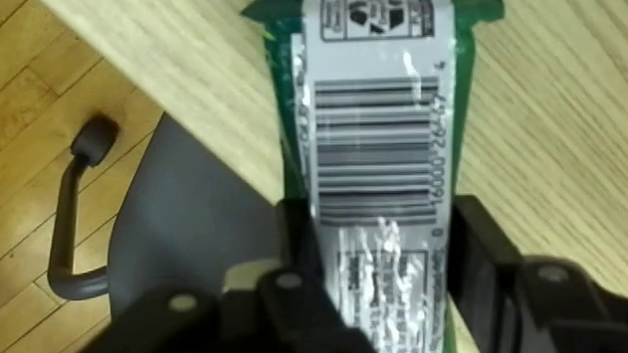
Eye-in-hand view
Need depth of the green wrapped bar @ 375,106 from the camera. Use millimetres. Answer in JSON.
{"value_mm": 147}
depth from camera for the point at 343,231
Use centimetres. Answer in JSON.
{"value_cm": 15.7}
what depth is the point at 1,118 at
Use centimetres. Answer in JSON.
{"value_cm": 96.2}
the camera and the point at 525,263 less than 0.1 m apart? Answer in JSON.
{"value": false}
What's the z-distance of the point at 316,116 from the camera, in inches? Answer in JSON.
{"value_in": 5.8}
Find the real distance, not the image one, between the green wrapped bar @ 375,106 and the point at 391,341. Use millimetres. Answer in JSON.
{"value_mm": 55}
